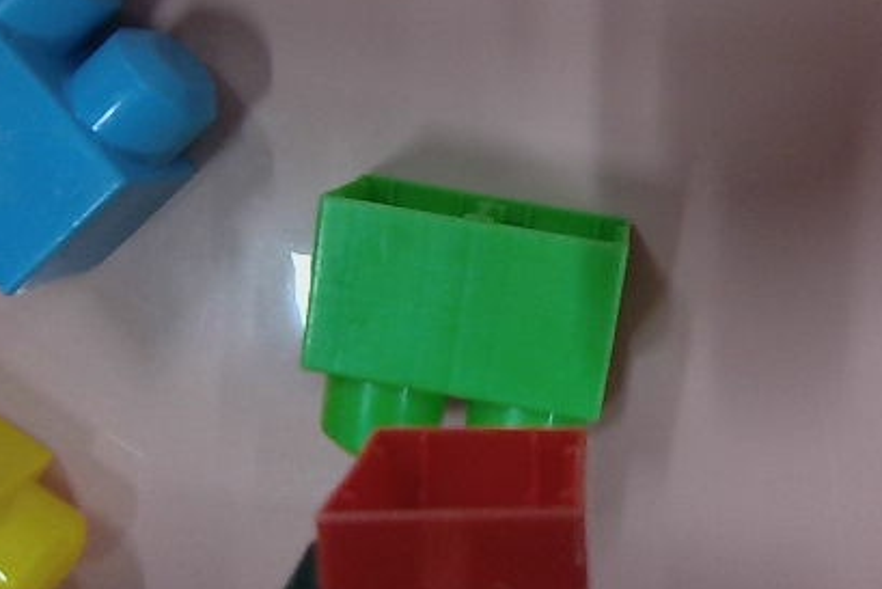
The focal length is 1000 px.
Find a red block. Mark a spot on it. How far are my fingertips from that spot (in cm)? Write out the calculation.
Where the fingertips would meet: pixel (664, 555), depth ≈ 16.0 cm
Red block: pixel (453, 527), depth ≈ 12.0 cm
Ahead = object depth − fingertip depth = 12.0 − 16.0 = -4.0 cm
Right of the fingertips ≈ -2.8 cm
Down from the fingertips ≈ -1.8 cm
Distance = √(ahead² + right² + down²) = √((-4.0)² + (-2.8)² + (-1.8)²) = 5.2 cm
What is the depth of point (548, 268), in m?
0.203
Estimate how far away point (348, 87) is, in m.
0.235
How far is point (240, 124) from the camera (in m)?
0.238
